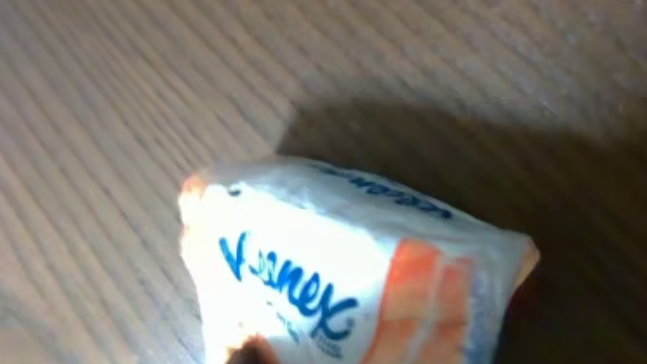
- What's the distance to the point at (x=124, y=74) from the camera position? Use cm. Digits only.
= 12.5
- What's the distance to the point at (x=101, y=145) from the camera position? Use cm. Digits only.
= 13.2
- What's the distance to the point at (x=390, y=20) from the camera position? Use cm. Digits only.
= 9.3
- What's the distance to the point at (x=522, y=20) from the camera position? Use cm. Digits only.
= 8.3
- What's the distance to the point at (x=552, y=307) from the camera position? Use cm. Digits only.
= 8.7
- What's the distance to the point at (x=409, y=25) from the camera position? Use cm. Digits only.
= 9.1
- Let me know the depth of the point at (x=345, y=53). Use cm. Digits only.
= 9.8
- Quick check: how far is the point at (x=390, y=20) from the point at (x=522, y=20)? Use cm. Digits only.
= 2.1
